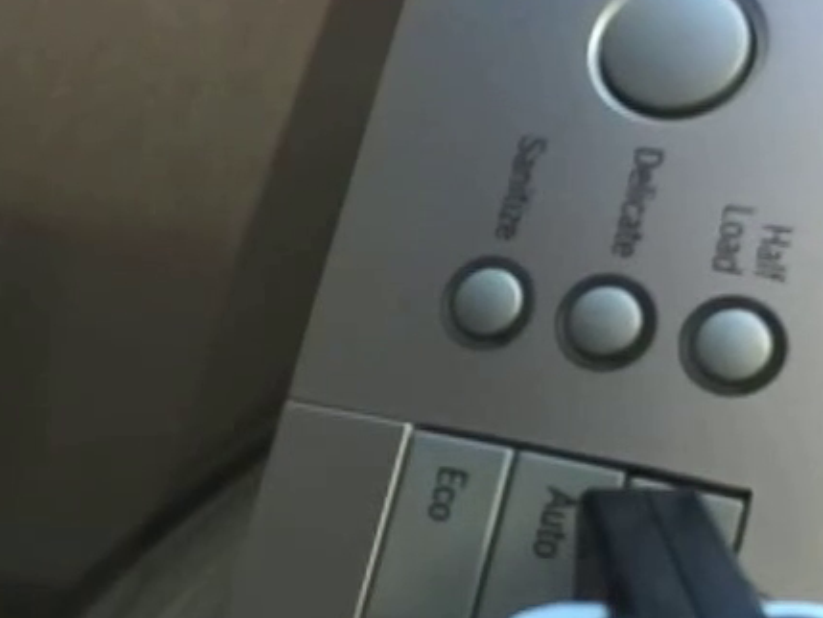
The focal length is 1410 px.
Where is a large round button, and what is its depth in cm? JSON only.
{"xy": [672, 50], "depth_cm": 19.6}
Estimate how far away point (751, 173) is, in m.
0.188
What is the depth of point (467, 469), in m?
0.188
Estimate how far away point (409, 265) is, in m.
0.199
